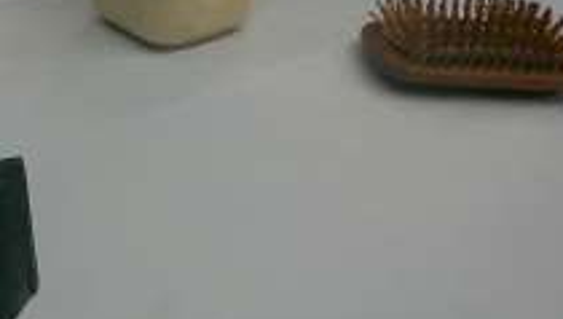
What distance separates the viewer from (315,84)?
331 millimetres

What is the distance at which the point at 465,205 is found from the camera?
0.255 meters

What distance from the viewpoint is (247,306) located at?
19.6 cm

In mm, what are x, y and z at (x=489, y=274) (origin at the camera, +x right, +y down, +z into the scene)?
(78, 44, 222)

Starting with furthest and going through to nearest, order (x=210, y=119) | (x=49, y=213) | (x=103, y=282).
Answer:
(x=210, y=119) > (x=49, y=213) > (x=103, y=282)

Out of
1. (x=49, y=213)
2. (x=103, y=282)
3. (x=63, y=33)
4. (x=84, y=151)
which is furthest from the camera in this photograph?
(x=63, y=33)

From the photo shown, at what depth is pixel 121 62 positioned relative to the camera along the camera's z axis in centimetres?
32.9

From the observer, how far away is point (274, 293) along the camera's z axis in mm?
203

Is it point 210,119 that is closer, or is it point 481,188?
point 481,188

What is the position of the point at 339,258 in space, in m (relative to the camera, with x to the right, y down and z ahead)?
(0.022, 0.037, 0.220)

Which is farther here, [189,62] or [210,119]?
[189,62]

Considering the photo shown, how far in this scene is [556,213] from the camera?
257mm

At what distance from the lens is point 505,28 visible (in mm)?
353

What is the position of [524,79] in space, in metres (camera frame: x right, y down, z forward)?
(0.137, -0.045, 0.332)

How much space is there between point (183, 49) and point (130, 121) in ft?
0.279

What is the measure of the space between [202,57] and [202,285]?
0.579 ft

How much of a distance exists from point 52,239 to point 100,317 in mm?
42

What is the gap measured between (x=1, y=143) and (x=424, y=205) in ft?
0.617

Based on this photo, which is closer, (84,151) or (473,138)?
(84,151)

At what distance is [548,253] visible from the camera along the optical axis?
23.5 centimetres

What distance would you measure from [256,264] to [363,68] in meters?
0.179

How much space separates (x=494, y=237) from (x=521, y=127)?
99 mm

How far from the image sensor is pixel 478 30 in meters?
0.350
